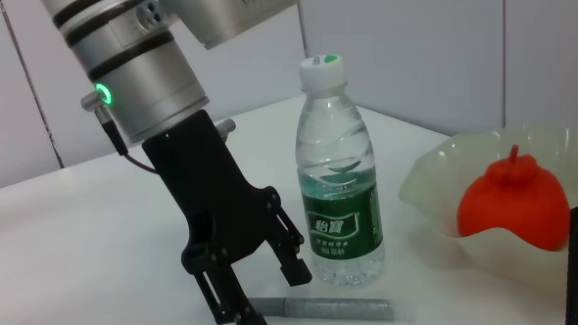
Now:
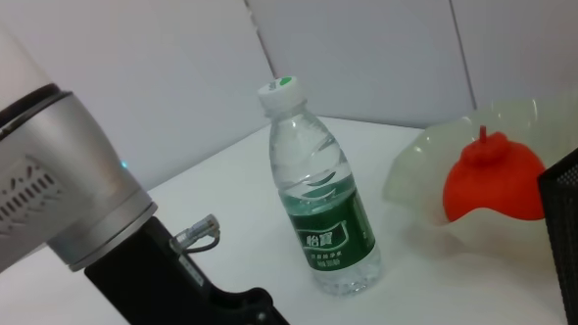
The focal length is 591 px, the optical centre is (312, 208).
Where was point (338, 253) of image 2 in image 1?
[344, 243]
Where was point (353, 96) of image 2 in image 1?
[383, 88]
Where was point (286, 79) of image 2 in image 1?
[331, 57]
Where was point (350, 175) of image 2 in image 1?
[373, 168]
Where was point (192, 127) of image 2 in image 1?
[214, 86]
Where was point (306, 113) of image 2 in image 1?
[343, 96]
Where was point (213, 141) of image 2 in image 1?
[232, 104]
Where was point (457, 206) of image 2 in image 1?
[474, 220]
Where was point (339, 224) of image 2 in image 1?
[352, 215]
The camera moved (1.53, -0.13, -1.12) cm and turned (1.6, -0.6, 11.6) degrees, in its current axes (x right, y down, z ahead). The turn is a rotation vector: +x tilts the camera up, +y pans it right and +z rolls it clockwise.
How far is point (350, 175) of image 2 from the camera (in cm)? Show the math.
Same point in image 1: (373, 168)
Lens distortion: small
Without the rotation = (373, 168) rotated by (-1.6, 0.6, -11.6) degrees = (371, 172)
Shift in x = 371 − 350 = 21 px
Pixels from centre = 371 − 312 = 59 px
Depth = (focal length × move right − pixels from centre × move ahead) / shift = (591 × 1.53 − 59 × (-1.12)) / 21 = (904.23 − (-66.08)) / 21 = 970.31 / 21 = 46.2 cm
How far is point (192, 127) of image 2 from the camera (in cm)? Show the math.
Same point in image 1: (214, 86)
Lens distortion: small
Without the rotation = (214, 86) rotated by (-1.6, 0.6, -11.6) degrees = (200, 125)
Shift in x = 200 − 192 = 8 px, too small to triangulate
Estimated depth ≈ 92.4 cm
